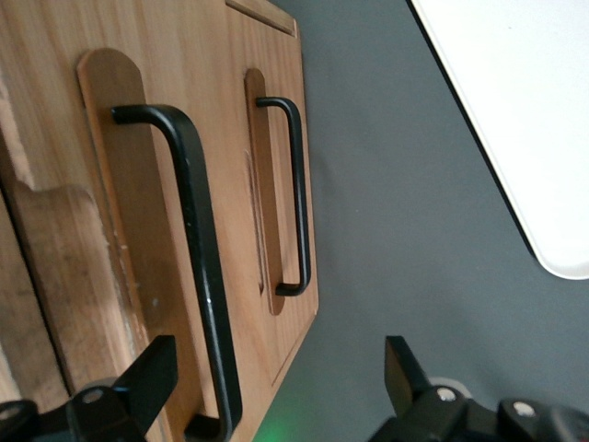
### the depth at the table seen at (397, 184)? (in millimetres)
About 388 millimetres

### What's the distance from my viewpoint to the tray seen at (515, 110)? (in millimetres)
About 328 millimetres

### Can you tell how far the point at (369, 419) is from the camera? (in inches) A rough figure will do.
About 20 inches

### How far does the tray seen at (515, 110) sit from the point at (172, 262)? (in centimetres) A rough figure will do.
About 33 centimetres

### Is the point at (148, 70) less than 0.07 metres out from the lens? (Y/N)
N

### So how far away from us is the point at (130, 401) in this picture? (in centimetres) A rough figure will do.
About 11 centimetres

